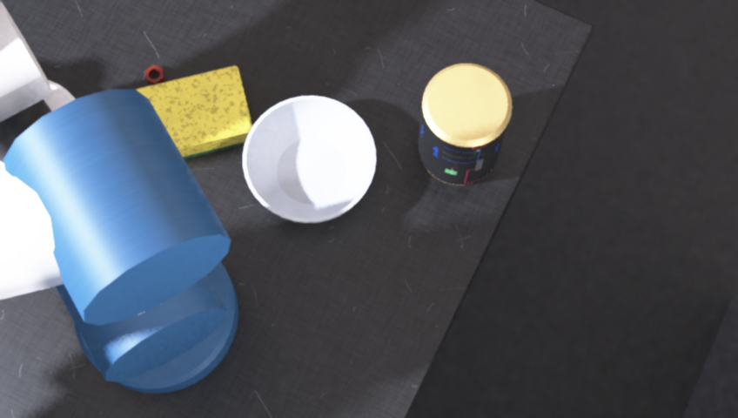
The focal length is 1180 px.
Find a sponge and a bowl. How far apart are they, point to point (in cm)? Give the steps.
Sponge: pixel (203, 111), depth ≈ 105.5 cm
Bowl: pixel (309, 158), depth ≈ 107.0 cm
Offset in the image plane ≈ 10.3 cm
Depth offset = 107.0 - 105.5 = 1.5 cm
Straight-line distance = sqrt(offset in the image plane^2 + depth offset^2) = sqrt(10.3^2 + 1.5^2) = 10.4 cm
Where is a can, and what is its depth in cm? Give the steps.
Position in the image: (463, 123)
Opposite edges: (420, 119), (506, 128)
Apparent size = sqrt((506 - 420)^2 + (128 - 119)^2) = 86 px
Actual size ≈ 7.1 cm
Depth = focal length * actual size / apparent size = 1180 * 7.1 / 86 = 97.4 cm
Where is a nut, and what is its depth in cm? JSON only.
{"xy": [152, 70], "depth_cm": 109.5}
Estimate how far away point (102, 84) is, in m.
1.096
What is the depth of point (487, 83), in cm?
97.6
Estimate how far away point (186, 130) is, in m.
1.050
